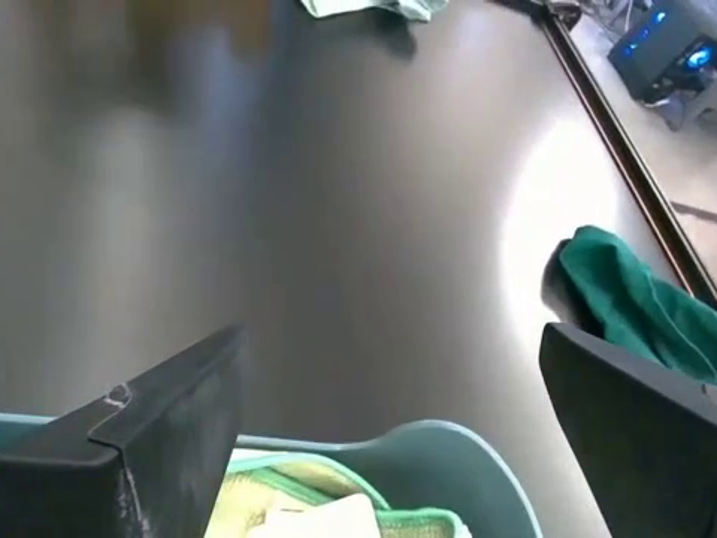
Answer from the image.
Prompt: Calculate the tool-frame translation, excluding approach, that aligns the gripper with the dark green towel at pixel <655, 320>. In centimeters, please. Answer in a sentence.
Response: It's 25.2 centimeters right and 14.1 centimeters down.

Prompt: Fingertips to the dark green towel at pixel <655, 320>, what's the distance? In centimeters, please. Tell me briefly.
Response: My estimate: 41.5 centimeters.

